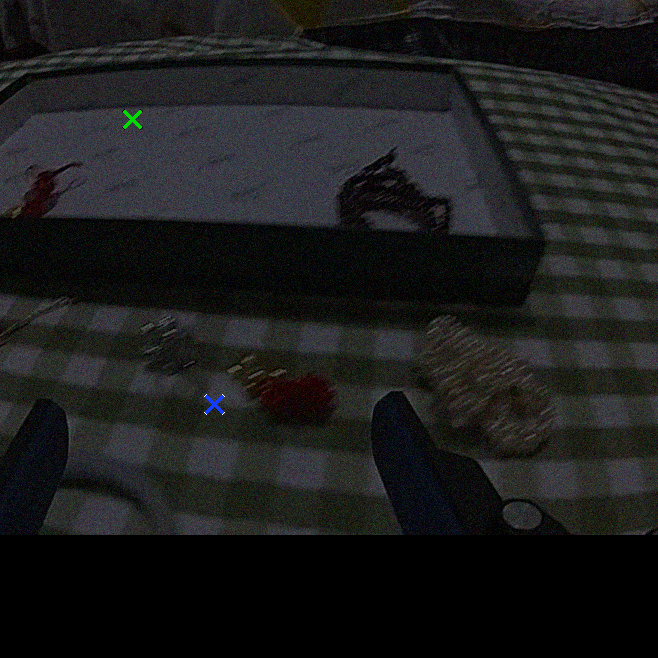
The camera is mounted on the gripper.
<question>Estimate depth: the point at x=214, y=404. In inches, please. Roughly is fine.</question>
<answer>7 inches</answer>
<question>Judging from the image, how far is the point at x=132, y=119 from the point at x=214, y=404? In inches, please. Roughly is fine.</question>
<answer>10 inches</answer>
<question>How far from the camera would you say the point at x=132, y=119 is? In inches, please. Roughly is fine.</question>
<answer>14 inches</answer>
